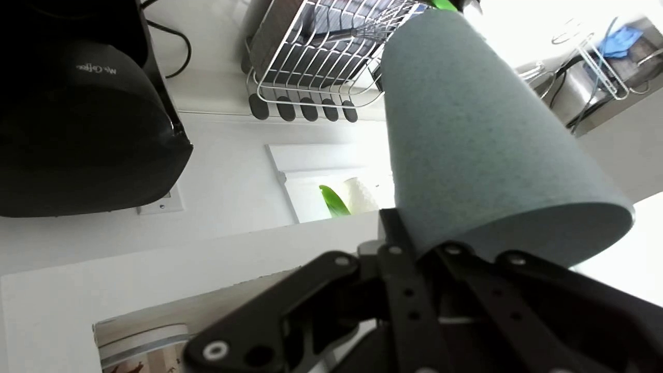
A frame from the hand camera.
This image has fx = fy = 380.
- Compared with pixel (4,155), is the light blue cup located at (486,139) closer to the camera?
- Yes
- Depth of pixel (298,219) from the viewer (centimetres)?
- 74.3 centimetres
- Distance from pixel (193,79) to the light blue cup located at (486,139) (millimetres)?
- 710 millimetres
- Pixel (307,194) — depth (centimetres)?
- 78.5 centimetres
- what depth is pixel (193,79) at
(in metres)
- 0.733 metres
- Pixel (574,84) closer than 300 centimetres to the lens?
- Yes
